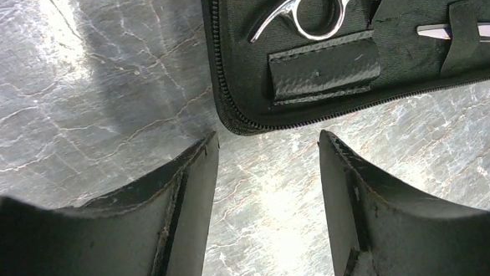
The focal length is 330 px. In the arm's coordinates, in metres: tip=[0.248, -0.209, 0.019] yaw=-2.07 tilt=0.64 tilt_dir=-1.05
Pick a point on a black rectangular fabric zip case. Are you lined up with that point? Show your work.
Black rectangular fabric zip case: pixel (281, 81)
Where the gripper would land if lowered straight down: (264, 135)
Error right in the picture ~ 0.005 m
Error up in the picture ~ 0.028 m
Picture right, in the arm's axes = (cos(yaw), sin(yaw)) = (cos(-2.07), sin(-2.07)) = (-0.479, -0.878)
Picture up, in the arm's axes = (-sin(yaw), cos(yaw)) = (0.878, -0.479)
Move = error right * picture right + error up * picture up = 0.005 * (-0.479, -0.878) + 0.028 * (0.878, -0.479) = (0.022, -0.018) m
New position = tip + move = (0.248, -0.209) + (0.022, -0.018) = (0.270, -0.227) m
Distance to move = sqrt(0.022**2 + (-0.018)**2) = 0.028 m
Lined up (within 0.02 m)? 0.028 >= 0.02, so no
